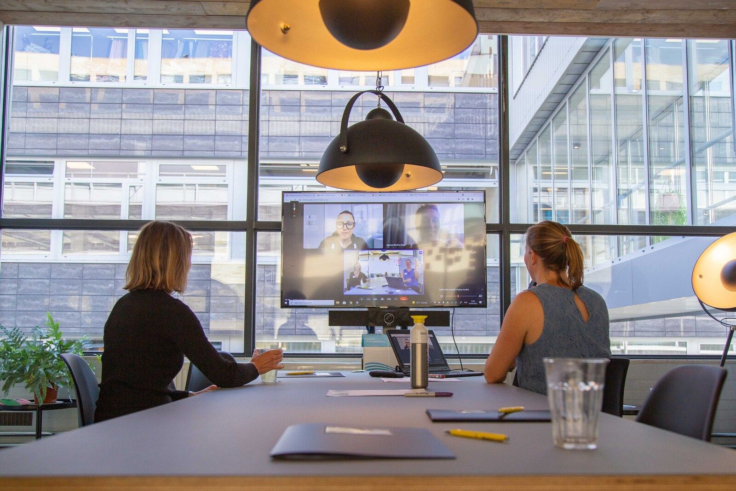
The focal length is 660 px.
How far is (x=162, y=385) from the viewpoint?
2.28 m

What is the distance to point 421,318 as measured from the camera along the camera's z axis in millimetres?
2100

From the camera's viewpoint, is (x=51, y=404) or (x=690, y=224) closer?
(x=51, y=404)

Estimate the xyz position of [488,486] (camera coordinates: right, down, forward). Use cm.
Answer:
(16, 32, 86)

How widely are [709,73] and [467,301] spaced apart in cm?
250

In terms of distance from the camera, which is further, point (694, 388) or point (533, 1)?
point (533, 1)

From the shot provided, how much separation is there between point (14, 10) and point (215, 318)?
2500 mm

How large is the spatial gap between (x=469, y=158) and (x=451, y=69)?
675 mm

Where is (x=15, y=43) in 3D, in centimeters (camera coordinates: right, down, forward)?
(-254, -146, 472)

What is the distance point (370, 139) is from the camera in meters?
2.74

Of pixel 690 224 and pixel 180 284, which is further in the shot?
pixel 690 224

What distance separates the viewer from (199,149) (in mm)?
4691

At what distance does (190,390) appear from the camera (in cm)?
302

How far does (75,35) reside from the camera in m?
4.71

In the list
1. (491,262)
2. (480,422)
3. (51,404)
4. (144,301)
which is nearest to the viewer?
(480,422)

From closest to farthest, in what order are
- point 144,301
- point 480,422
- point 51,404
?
point 480,422 → point 144,301 → point 51,404

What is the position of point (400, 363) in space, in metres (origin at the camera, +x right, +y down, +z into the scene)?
(0.15, 0.54, 3.02)

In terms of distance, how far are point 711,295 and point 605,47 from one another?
1.95 metres

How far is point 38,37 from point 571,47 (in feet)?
12.7

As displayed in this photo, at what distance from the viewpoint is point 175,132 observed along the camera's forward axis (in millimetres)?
4703

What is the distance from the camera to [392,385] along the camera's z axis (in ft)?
7.91

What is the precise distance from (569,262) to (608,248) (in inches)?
91.4

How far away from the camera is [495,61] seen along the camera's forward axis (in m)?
4.81
